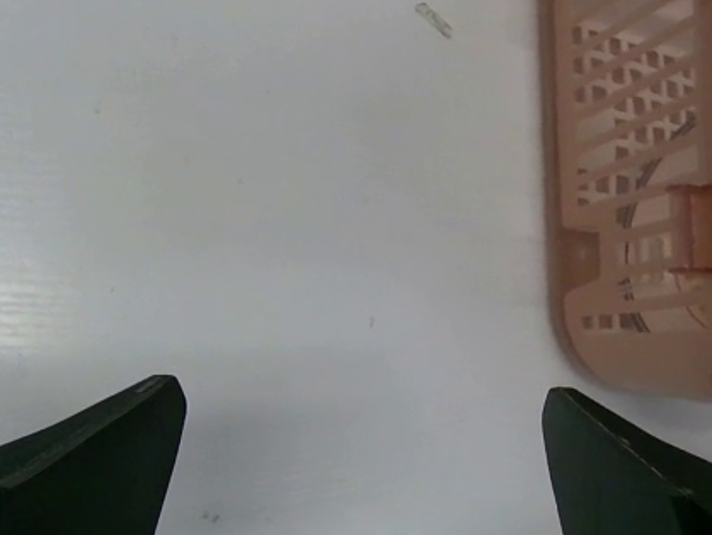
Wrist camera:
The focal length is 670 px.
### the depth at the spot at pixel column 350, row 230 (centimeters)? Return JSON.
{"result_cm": 40.1}

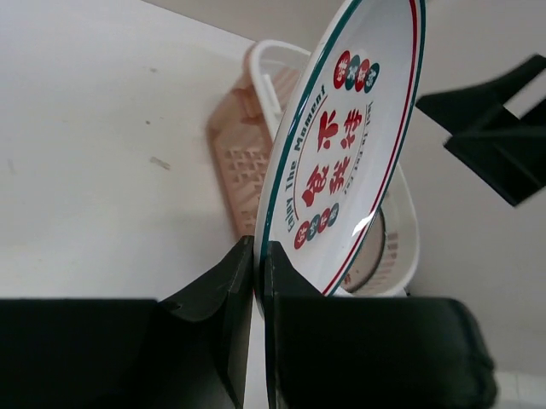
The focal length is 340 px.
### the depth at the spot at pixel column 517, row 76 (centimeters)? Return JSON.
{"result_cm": 32.1}

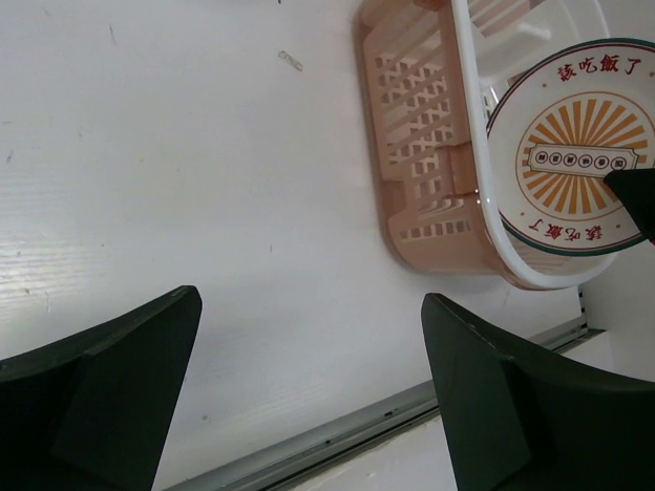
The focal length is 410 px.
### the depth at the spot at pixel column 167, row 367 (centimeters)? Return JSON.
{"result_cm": 12.1}

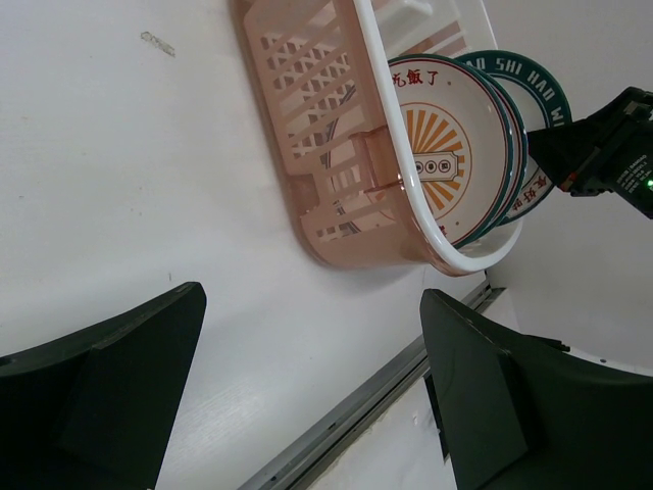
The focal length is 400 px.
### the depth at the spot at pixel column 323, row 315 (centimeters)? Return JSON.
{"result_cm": 43.7}

